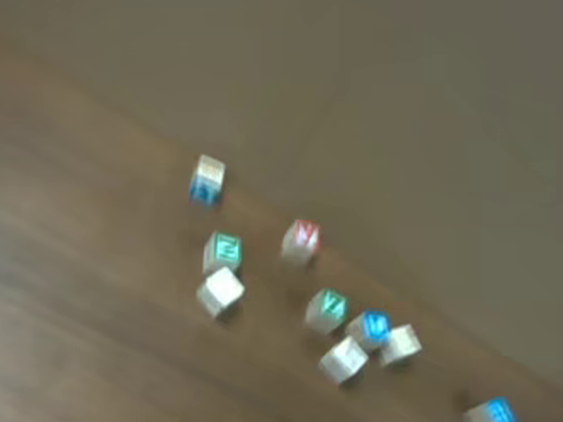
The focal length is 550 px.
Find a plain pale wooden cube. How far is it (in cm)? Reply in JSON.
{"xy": [220, 291], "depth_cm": 53.8}
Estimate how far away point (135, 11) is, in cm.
53.8
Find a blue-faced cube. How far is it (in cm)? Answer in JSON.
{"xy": [223, 245], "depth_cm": 57.2}
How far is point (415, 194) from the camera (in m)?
0.573
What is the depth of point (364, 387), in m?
0.590
